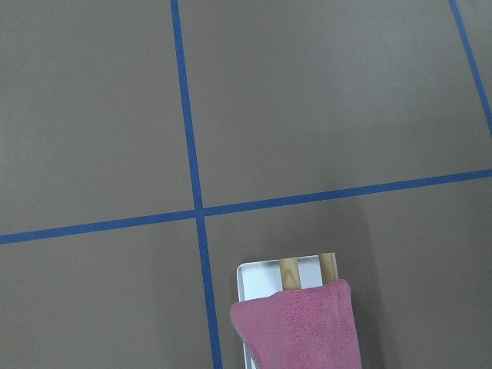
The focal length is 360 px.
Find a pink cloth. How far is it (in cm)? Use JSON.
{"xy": [303, 328], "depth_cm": 26.9}
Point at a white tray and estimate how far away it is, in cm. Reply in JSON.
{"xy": [258, 278], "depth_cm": 41.3}
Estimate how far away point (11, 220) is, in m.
0.41
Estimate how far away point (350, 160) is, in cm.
45.4
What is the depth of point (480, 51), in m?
0.50
